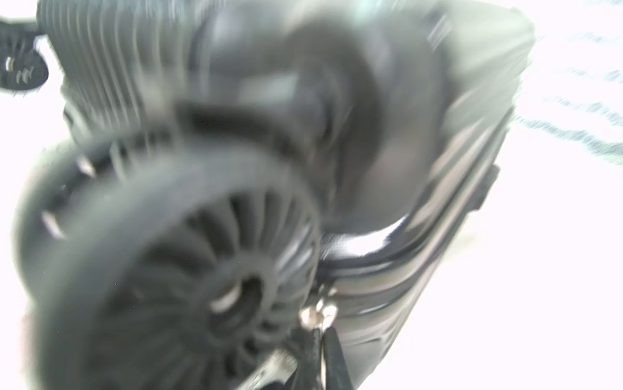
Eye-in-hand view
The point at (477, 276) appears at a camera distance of 0.27 m.
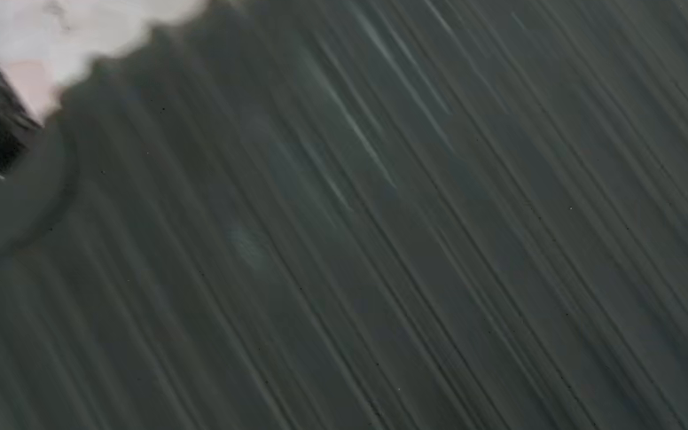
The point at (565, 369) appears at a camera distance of 0.15 m.
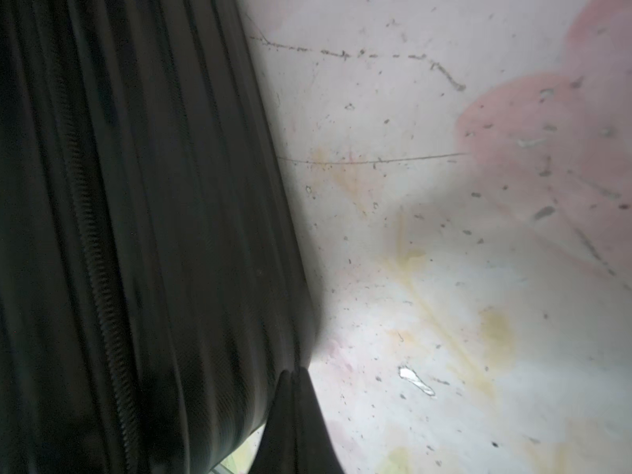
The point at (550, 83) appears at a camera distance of 0.10 m.
